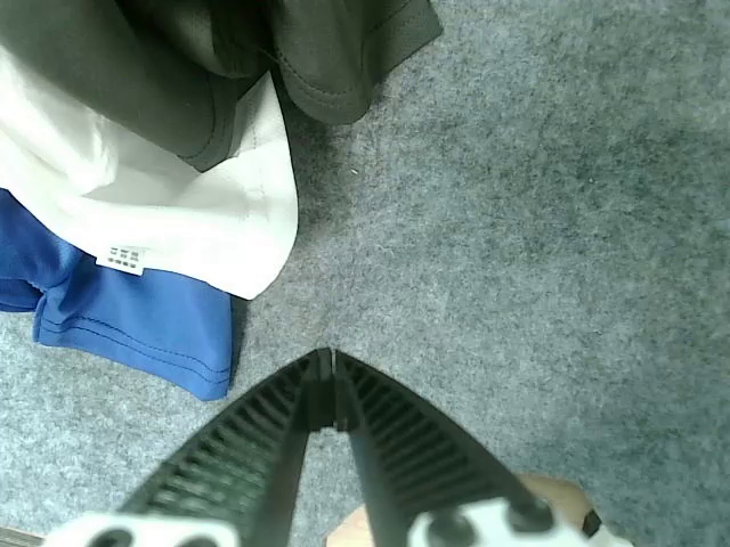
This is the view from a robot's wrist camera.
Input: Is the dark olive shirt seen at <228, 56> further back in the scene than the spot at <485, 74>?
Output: No
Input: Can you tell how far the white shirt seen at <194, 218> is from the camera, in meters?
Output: The white shirt seen at <194, 218> has a depth from the camera of 0.177 m.
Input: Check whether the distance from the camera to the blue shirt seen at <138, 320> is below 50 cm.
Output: Yes
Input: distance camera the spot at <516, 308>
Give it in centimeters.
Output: Along the camera's viewing axis, the spot at <516, 308> is 23.0 cm out.
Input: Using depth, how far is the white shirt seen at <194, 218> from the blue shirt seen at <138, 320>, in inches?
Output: The 3D distance between the white shirt seen at <194, 218> and the blue shirt seen at <138, 320> comes to 3.8 in.
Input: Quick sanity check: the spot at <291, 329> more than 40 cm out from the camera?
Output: No
